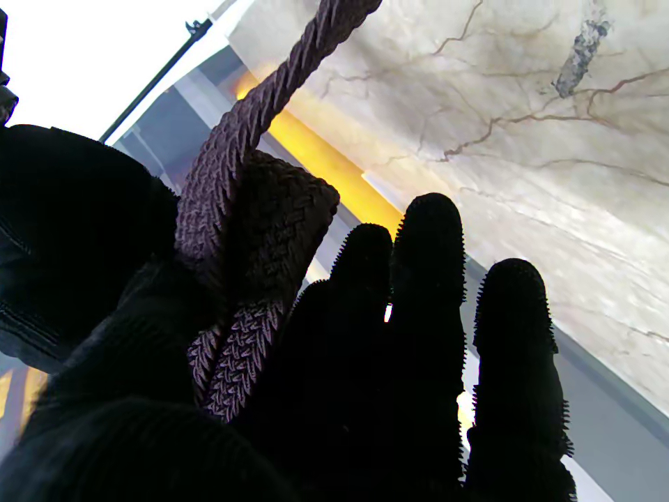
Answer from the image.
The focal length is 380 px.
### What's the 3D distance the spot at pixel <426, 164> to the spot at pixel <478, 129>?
12.7 cm

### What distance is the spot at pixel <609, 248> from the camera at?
22.0 cm

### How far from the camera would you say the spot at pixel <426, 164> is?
36.6 cm

